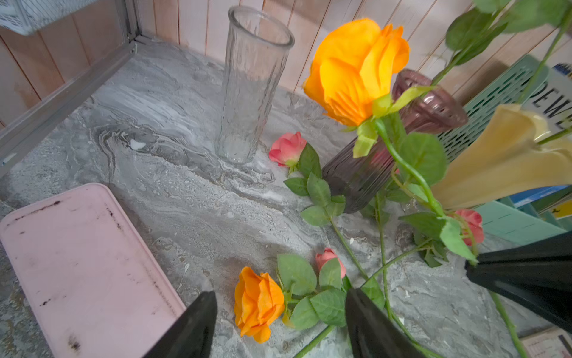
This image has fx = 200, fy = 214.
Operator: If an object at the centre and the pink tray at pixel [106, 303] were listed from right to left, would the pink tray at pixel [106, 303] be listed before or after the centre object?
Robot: After
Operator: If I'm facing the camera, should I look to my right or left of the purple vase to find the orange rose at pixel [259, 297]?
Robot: Right
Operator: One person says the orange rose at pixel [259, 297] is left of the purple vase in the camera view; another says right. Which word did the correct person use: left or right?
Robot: Left
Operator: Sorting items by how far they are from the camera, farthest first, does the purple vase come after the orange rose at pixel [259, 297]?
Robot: No
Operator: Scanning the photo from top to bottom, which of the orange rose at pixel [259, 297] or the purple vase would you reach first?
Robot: The purple vase
